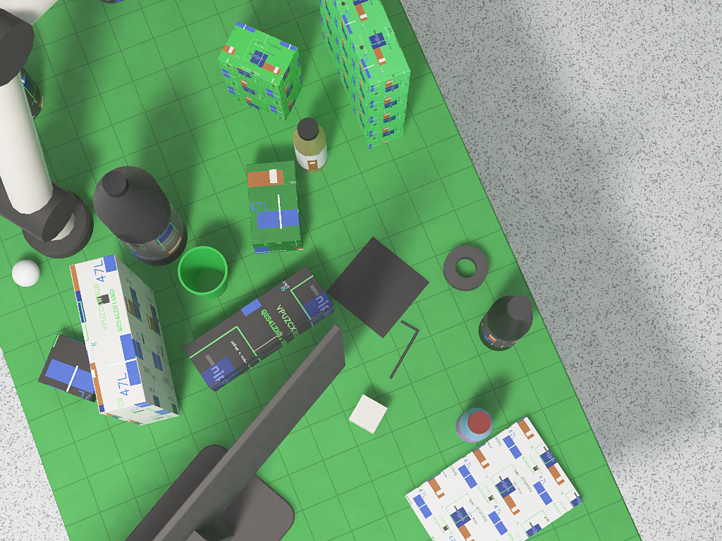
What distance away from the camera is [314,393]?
145.7 centimetres

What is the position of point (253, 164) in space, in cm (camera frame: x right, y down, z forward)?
(-15.6, -15.4, 164.9)

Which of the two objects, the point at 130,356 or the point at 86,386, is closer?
the point at 130,356

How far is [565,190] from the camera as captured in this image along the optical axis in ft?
7.870

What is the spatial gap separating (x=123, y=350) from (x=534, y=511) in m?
0.630

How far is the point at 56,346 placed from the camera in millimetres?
1637

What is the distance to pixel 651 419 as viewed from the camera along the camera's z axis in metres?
2.308

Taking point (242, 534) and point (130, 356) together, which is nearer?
point (130, 356)

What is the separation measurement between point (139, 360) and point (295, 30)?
62.3 cm

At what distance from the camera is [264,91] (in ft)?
5.371

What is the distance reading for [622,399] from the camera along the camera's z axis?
2316 millimetres

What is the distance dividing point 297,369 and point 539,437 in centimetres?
56.9

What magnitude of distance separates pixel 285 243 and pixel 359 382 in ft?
0.755

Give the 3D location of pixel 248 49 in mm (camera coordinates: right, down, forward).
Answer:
(-158, -310, 1589)

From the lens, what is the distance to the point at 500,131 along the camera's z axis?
2.423 meters

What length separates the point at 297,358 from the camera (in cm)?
166.5

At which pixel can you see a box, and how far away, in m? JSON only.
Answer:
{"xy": [123, 342], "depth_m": 1.398}
